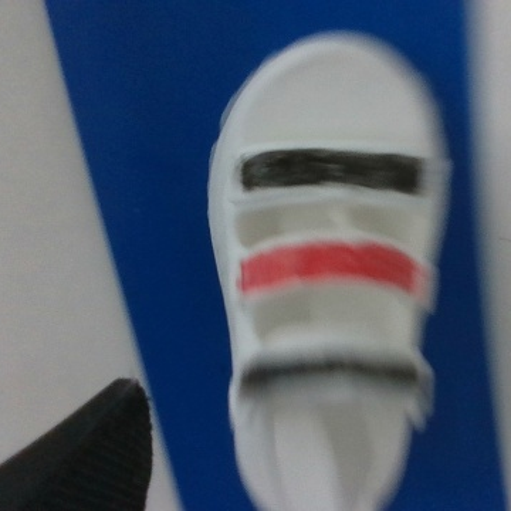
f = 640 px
> To get the white shoe at column 331, row 165 straight ahead of the gripper, up or down in its camera view?
up
